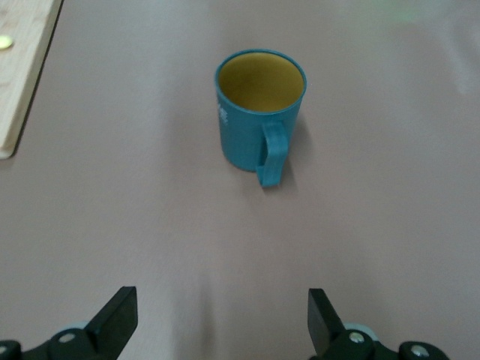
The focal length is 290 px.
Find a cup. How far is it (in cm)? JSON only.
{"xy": [259, 121], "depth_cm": 24.3}
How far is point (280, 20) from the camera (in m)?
0.462
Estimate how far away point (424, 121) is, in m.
0.360
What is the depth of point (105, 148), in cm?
32.6
